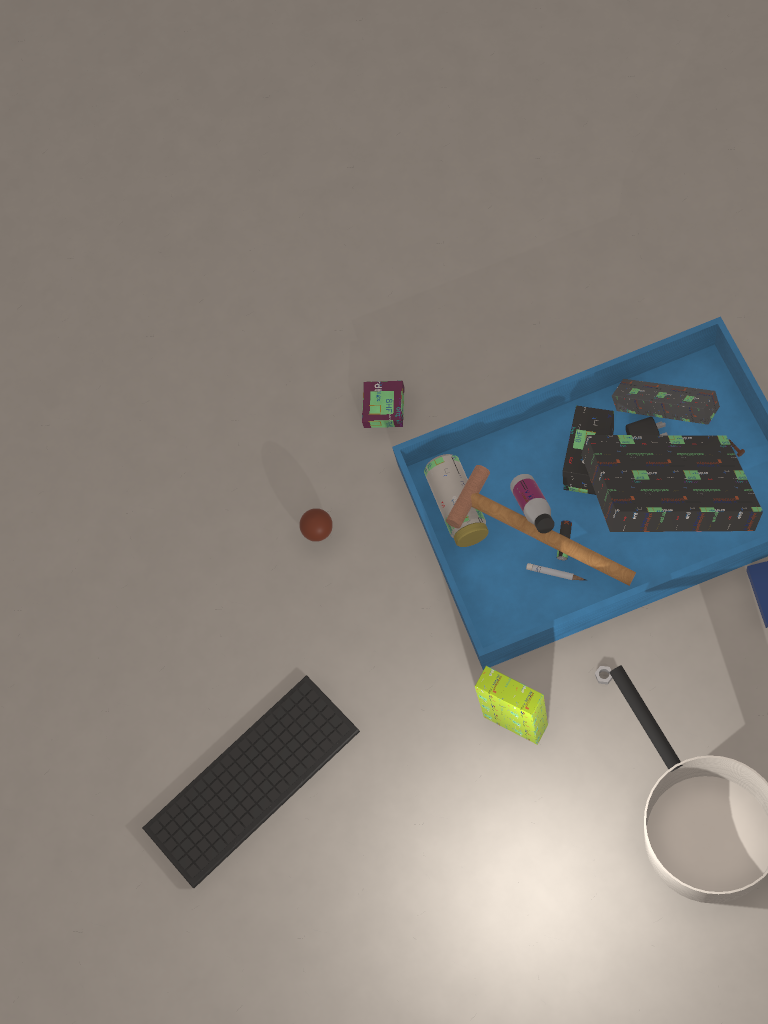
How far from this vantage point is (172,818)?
2326mm

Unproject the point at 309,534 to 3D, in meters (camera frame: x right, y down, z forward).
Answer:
(-0.126, 0.038, 2.453)

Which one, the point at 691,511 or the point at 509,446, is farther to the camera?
the point at 509,446

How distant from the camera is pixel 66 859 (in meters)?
2.339

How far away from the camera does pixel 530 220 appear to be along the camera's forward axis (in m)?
2.683

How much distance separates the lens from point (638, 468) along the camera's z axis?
2.323 metres

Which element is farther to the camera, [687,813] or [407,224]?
[407,224]

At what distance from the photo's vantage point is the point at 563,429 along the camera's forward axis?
8.223 ft

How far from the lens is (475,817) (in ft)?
7.457

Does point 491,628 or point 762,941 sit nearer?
point 762,941

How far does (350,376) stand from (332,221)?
335mm

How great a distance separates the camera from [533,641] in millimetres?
2326

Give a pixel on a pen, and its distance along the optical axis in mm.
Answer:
(553, 572), 2397 mm

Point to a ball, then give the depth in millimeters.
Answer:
(316, 524), 2446 millimeters

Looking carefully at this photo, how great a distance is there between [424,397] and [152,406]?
49.7 centimetres

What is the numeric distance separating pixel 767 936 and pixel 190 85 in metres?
1.925

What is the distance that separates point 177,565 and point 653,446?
0.833 m

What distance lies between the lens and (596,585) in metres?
2.389

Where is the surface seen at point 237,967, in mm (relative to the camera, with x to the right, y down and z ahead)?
(-225, 700, 2235)
